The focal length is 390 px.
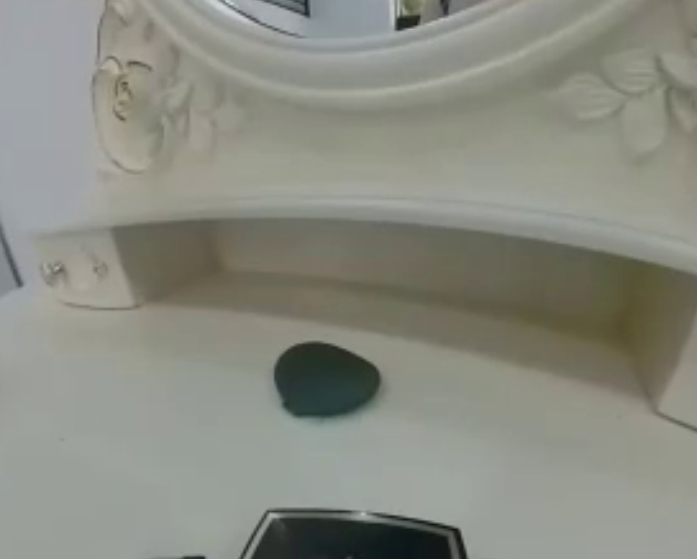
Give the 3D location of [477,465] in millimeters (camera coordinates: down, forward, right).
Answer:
(76, 146, 56)

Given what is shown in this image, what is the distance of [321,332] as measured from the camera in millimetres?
262

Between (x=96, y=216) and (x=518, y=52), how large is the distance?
1.063 feet

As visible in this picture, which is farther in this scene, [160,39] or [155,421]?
[160,39]

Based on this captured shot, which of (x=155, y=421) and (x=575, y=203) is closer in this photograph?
(x=155, y=421)

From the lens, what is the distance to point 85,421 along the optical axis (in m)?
0.18

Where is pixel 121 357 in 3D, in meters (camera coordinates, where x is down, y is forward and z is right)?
(0.050, 0.245, -0.161)

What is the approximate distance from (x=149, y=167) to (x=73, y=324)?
7.34 inches

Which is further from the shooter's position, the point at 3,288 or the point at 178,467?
the point at 3,288

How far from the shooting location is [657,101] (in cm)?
20.5

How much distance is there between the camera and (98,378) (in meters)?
0.22

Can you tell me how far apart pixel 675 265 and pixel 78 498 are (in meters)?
0.27

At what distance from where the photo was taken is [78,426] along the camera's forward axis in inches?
6.94

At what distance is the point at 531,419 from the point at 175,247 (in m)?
0.33

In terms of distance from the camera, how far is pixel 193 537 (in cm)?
11.6

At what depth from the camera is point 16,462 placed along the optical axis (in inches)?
5.85

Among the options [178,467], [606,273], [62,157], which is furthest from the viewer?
[62,157]

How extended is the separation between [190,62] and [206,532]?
0.38 metres

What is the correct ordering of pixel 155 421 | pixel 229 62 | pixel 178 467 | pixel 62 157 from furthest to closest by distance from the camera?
pixel 62 157
pixel 229 62
pixel 155 421
pixel 178 467

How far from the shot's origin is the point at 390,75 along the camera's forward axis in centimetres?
26.3

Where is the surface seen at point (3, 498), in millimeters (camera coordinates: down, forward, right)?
(95, 126, -167)

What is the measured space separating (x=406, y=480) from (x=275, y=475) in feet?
0.18

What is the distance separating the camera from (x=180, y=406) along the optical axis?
192 mm
